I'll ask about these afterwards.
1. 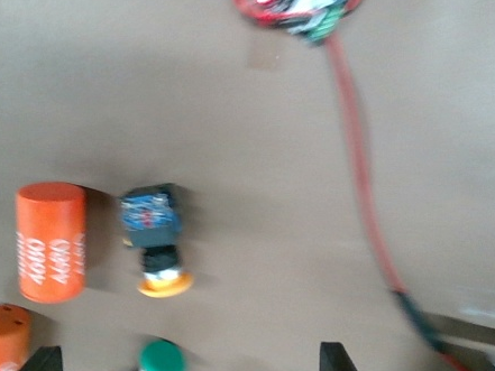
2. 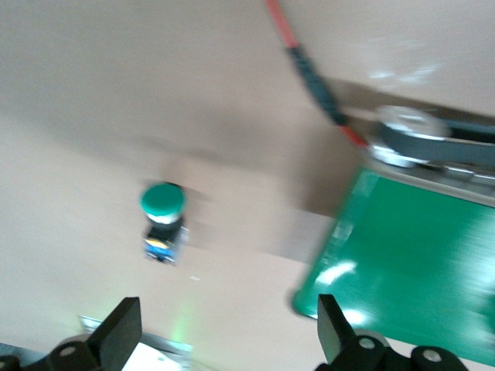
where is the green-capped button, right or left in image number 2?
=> left
